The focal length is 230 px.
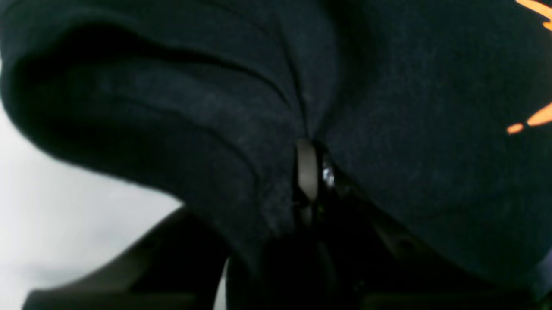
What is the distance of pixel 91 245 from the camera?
14.5 cm

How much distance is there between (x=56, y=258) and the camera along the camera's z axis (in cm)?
14.3

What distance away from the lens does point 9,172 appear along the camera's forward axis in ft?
0.42

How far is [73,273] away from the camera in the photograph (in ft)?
0.48
